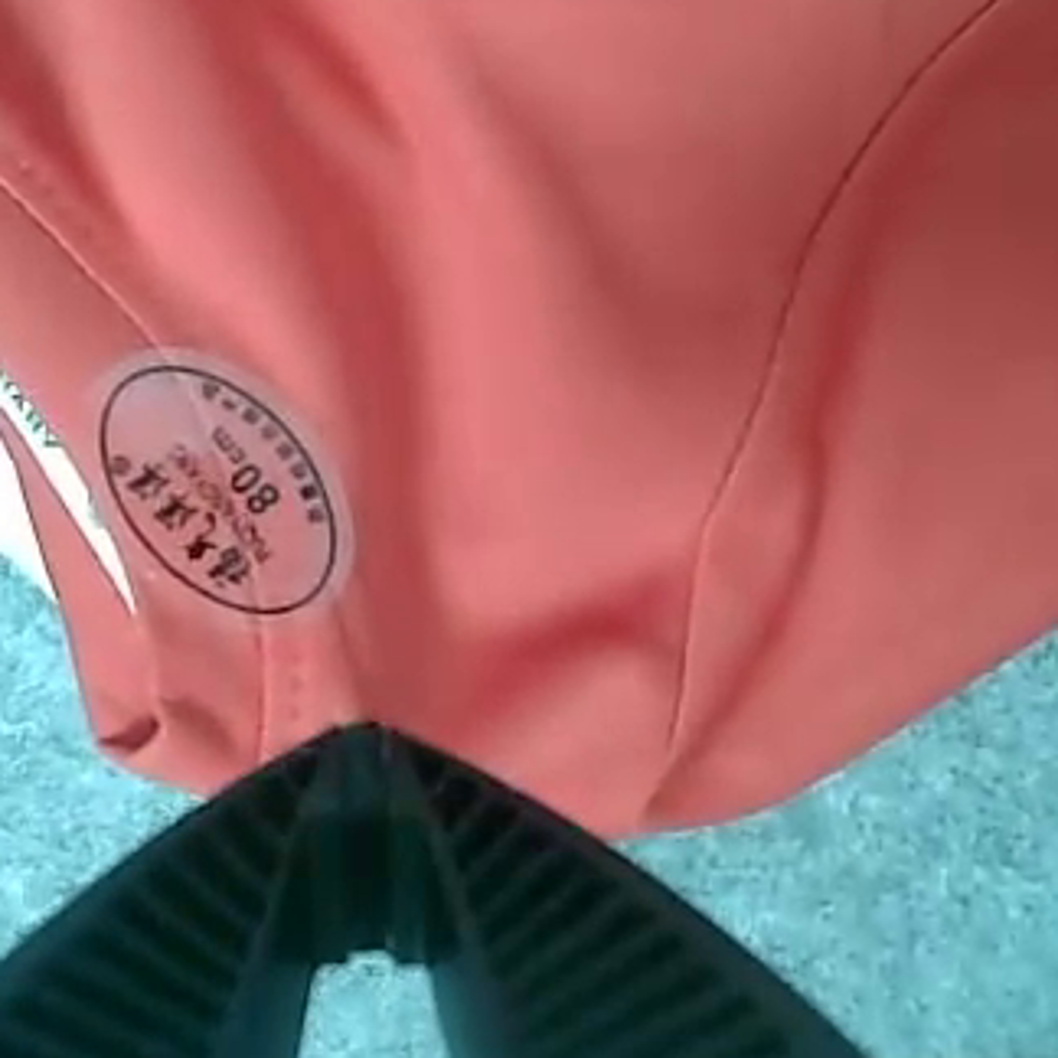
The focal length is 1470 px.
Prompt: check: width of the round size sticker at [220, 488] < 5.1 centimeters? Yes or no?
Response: yes

